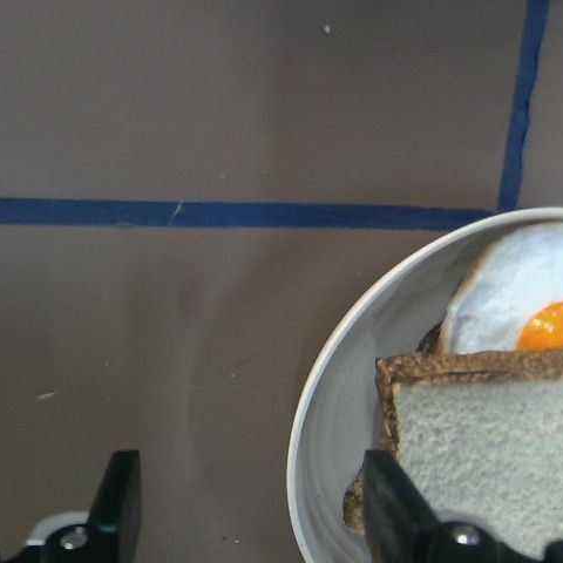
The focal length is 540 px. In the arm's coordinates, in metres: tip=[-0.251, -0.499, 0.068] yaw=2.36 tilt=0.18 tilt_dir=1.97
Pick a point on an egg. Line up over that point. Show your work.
Egg: at (515, 302)
Where the gripper would land: (210, 390)
Gap right in the picture ≈ 0.118 m
Gap up in the picture ≈ 0.038 m
Picture right, in the arm's axes = (cos(yaw), sin(yaw)) = (cos(2.36), sin(2.36)) = (-0.710, 0.704)
Picture up, in the arm's axes = (-sin(yaw), cos(yaw)) = (-0.704, -0.710)
Move = gap right × picture right + gap up × picture up = 0.118 × (-0.710, 0.704) + 0.038 × (-0.704, -0.710) = (-0.111, 0.056) m
Goal = tip + move = (-0.251, -0.499) + (-0.111, 0.056) = (-0.362, -0.443) m
Distance to move = √((-0.111)² + 0.056²) = 0.124 m
Already lined up (within 0.02 m)? 0.124 ≥ 0.02, so no
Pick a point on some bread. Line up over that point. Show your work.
Bread: at (481, 427)
Where the gripper would land: (210, 390)
Gap right in the picture ≈ 0.098 m
Gap up in the picture ≈ -0.007 m
Picture right, in the arm's axes = (cos(yaw), sin(yaw)) = (cos(2.36), sin(2.36)) = (-0.710, 0.704)
Picture up, in the arm's axes = (-sin(yaw), cos(yaw)) = (-0.704, -0.710)
Move = gap right × picture right + gap up × picture up = 0.098 × (-0.710, 0.704) + (-0.007) × (-0.704, -0.710) = (-0.065, 0.074) m
Goal = tip + move = (-0.251, -0.499) + (-0.065, 0.074) = (-0.316, -0.425) m
Distance to move = √((-0.065)² + 0.074²) = 0.098 m
Already lined up (within 0.02 m)? 0.098 ≥ 0.02, so no
